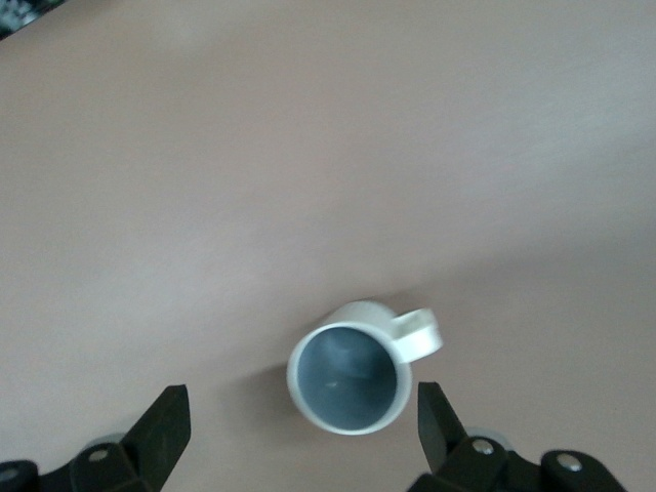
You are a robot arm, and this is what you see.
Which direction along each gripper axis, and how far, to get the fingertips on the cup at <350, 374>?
right by 2.9 cm, down by 6.6 cm, forward by 16.2 cm
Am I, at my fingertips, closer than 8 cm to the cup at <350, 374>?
no
